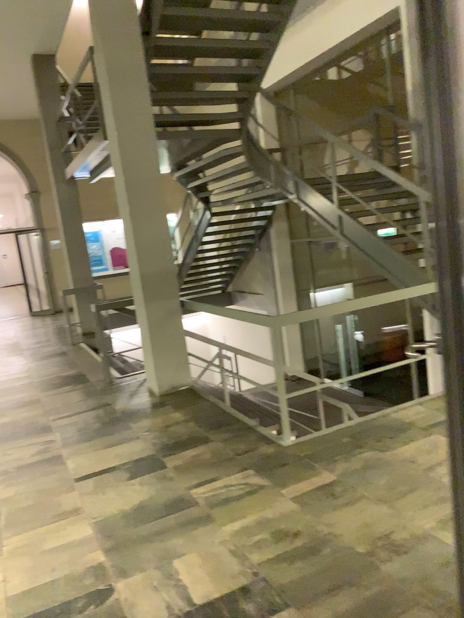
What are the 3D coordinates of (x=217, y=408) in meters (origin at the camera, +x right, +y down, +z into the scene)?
(-0.12, 0.93, 4.51)

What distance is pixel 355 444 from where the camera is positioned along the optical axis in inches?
134

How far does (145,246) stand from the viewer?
4.84 m

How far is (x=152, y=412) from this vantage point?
4527mm

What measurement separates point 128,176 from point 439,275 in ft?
13.9

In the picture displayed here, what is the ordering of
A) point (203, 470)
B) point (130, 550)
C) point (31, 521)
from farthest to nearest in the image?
point (203, 470) > point (31, 521) > point (130, 550)

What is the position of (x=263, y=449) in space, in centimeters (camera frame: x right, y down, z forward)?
(22, 101, 352)

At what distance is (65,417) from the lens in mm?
4680

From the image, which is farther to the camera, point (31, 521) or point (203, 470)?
point (203, 470)

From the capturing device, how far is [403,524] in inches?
96.3

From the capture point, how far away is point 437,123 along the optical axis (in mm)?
1076

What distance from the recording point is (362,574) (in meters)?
2.14

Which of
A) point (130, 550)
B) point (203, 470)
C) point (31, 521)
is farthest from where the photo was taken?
point (203, 470)

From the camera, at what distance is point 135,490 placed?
3.13 m

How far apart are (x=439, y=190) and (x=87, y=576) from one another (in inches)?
89.7

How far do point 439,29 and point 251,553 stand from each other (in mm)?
2187

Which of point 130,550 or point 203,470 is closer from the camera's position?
point 130,550

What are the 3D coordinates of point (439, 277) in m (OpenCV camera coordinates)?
(0.36, -0.04, 0.89)

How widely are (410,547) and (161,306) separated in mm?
3241

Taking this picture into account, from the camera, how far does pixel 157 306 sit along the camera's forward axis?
4934 millimetres

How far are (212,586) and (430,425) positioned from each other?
6.53ft

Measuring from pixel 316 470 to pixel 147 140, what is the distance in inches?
129
